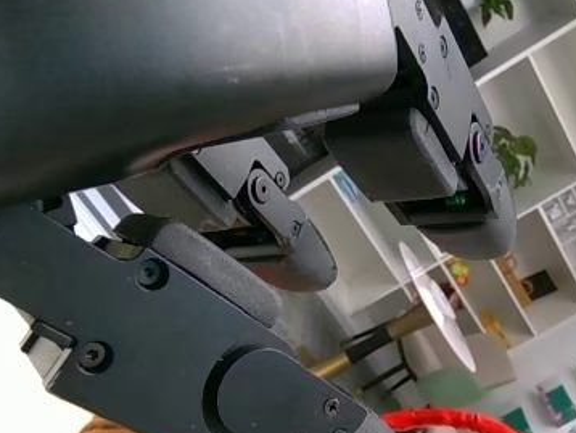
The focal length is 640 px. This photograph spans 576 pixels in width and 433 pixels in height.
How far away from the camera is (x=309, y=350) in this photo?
3.103 m

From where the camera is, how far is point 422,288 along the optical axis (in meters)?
2.615

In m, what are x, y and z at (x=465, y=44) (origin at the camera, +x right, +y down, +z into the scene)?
(0.902, -0.875, 3.204)

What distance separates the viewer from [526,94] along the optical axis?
337.5cm

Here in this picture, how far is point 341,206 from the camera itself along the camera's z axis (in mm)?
3563

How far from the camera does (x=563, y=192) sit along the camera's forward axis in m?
3.429

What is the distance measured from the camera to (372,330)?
3.074 m

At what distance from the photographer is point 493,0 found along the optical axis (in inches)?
122.17

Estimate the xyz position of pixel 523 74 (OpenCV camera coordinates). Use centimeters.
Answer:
(126.3, -76.6, 333.6)

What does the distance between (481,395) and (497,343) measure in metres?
0.353

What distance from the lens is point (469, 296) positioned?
3.863m

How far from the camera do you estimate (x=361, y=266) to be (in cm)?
367.7

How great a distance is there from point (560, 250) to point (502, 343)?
0.672 metres

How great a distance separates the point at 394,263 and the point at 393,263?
0.038 feet

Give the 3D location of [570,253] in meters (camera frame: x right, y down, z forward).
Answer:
(1.743, 0.223, 3.739)
